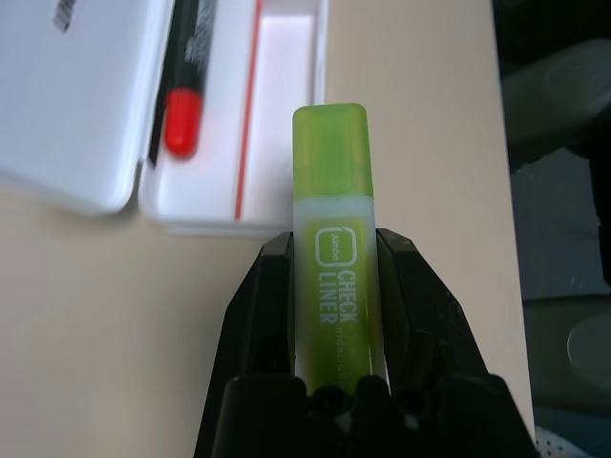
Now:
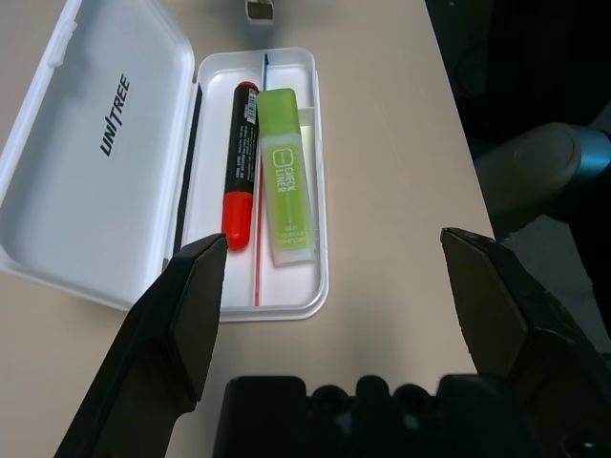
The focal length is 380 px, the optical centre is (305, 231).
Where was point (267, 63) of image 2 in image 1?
out of view
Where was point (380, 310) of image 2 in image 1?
hidden
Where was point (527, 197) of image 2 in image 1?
[550, 127]
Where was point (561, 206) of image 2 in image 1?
[586, 140]
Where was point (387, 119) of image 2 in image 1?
[405, 17]
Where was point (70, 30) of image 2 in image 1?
out of view
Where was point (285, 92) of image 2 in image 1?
out of view
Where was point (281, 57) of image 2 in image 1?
out of view
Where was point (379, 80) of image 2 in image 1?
out of view
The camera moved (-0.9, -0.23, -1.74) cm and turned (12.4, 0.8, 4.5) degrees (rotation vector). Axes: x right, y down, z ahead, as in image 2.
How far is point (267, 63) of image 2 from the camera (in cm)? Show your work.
Match in image 1: out of view, so can't triangulate
Estimated depth ≈ 28.8 cm
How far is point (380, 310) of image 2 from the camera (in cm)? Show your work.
Match in image 1: hidden, so can't triangulate
Estimated depth ≈ 20.1 cm
